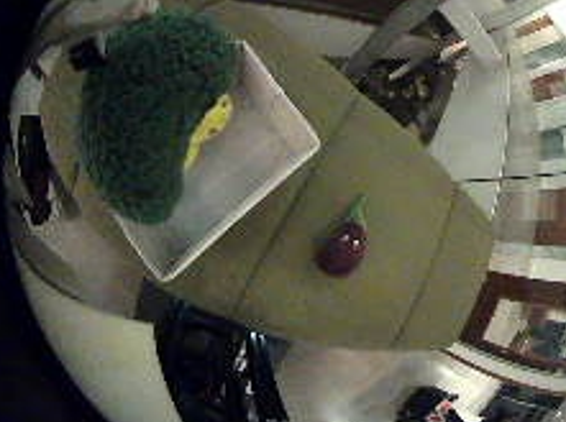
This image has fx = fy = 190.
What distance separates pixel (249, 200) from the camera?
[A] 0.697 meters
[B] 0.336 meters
B
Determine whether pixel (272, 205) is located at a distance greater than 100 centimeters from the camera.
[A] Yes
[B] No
B
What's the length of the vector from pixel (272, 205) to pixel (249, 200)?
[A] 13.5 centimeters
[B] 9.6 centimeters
A
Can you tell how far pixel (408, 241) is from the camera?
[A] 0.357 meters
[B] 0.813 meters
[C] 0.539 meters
C
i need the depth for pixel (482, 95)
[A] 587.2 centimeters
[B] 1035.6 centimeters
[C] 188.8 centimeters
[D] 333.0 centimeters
C
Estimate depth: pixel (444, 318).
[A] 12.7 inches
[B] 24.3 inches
B
